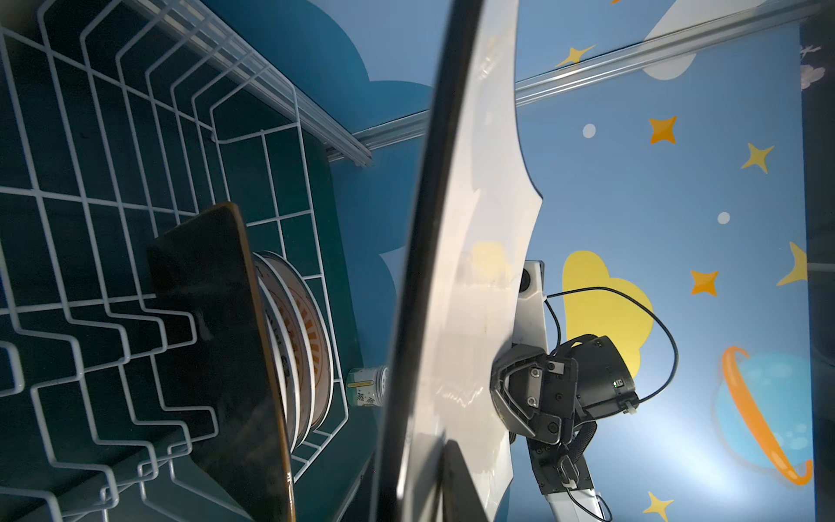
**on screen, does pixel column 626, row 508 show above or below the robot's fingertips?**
below

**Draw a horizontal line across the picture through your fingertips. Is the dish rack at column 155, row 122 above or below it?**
above

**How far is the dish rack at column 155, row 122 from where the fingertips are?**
about 0.405 m

